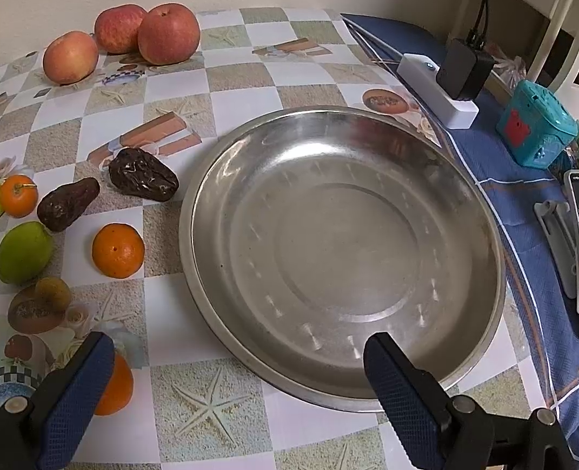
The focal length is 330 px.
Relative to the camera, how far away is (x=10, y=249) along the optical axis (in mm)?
167

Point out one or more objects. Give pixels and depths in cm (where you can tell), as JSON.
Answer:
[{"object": "teal toy box", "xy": [536, 128]}, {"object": "empty steel plate", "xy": [347, 252], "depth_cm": 23.4}]

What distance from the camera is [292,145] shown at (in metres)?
0.265

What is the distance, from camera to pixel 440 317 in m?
0.214

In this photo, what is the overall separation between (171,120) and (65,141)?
10.8 centimetres

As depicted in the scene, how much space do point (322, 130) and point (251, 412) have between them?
0.219 meters

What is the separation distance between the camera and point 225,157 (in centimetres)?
23.0

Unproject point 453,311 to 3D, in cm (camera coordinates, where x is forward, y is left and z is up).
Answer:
(21.4, -12.0, -5.3)

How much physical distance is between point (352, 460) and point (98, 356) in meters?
0.157

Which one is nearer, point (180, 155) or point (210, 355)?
point (210, 355)

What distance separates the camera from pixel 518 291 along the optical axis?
0.759 feet

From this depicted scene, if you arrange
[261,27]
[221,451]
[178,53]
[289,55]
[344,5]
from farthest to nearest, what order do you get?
[344,5] → [261,27] → [289,55] → [178,53] → [221,451]

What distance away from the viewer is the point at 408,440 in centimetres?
7.5

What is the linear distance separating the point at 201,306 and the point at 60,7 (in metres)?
0.509

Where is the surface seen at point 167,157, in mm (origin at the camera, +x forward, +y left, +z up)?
(257, 99, 65)

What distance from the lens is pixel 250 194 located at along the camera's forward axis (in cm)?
24.5

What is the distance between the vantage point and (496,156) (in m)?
0.316
